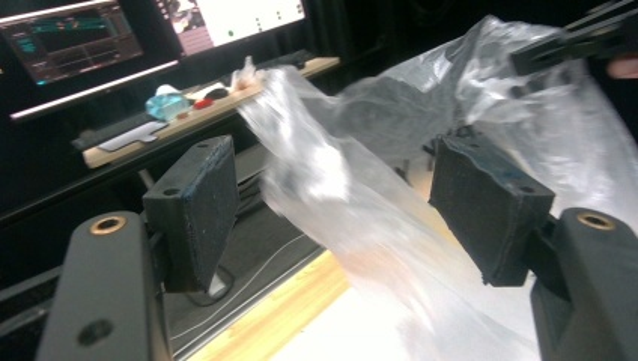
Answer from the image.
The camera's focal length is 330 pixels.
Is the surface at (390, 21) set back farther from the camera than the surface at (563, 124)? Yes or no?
Yes.
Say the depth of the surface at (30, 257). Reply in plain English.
The distance between the lens and the surface at (30, 257) is 1.38 metres.
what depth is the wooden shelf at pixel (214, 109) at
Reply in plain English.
The wooden shelf at pixel (214, 109) has a depth from the camera of 1.14 metres.
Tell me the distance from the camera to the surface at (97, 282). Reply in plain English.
The surface at (97, 282) appears at a camera distance of 0.06 metres.
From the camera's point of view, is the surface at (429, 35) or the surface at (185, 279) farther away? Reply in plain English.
From the camera's viewpoint, the farther of the surface at (185, 279) and the surface at (429, 35) is the surface at (429, 35).
